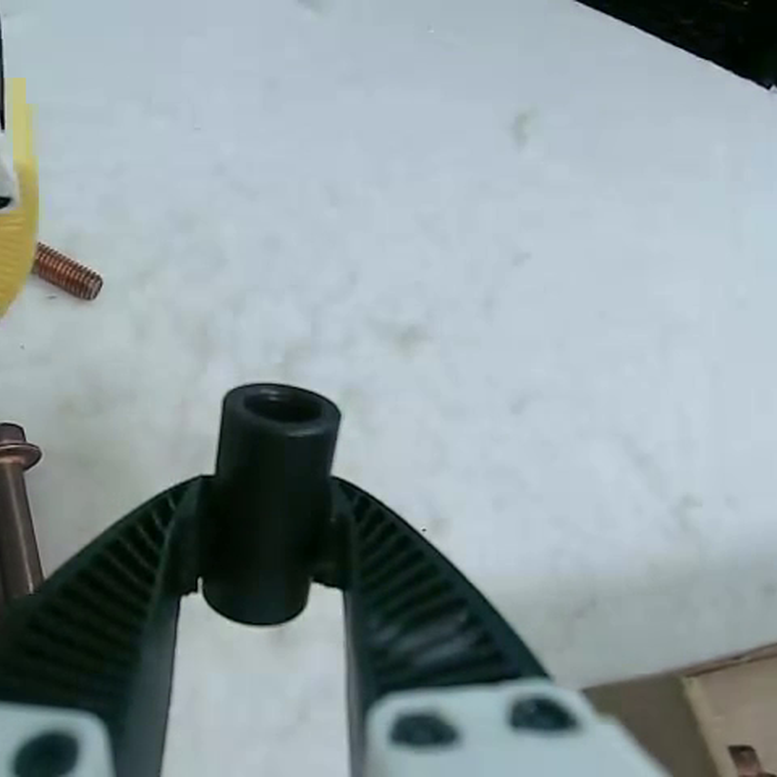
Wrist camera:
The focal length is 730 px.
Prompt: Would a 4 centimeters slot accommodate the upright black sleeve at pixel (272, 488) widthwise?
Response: Yes.

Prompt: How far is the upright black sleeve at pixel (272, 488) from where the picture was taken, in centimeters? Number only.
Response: 11.8

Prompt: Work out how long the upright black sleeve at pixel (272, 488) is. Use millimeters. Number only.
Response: 42

